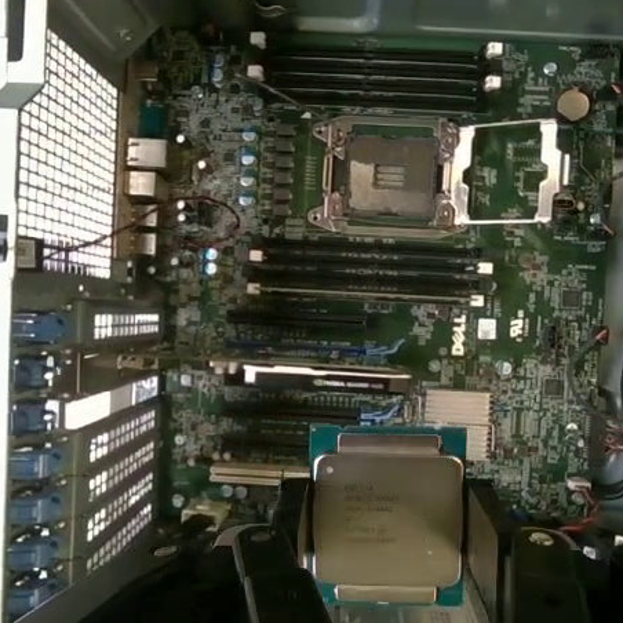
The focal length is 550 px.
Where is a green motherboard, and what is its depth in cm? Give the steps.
Position in the image: (401, 266)
Endpoints: (158, 274), (602, 286)
Apparent size = sqrt((602 - 158)^2 + (286 - 274)^2) = 444 px
Actual size: about 29.1 cm
Depth = focal length * actual size / apparent size = 550 * 29.1 / 444 = 36.0 cm
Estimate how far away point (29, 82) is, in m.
0.220
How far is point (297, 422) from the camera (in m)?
0.361
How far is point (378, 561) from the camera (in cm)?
15.7
